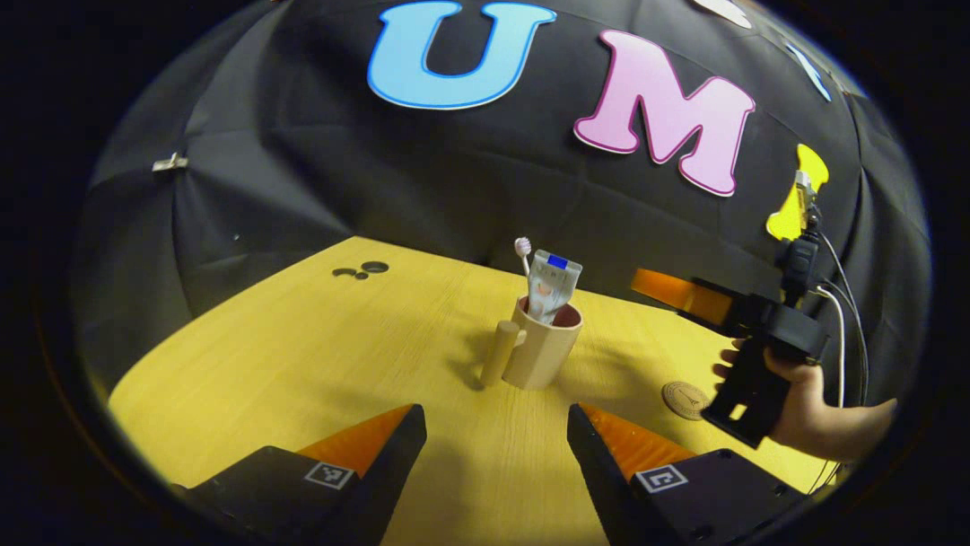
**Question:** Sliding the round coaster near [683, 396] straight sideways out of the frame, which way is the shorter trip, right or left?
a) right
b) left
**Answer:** a) right

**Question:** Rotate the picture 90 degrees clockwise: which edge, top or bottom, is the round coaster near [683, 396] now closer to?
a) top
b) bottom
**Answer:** b) bottom

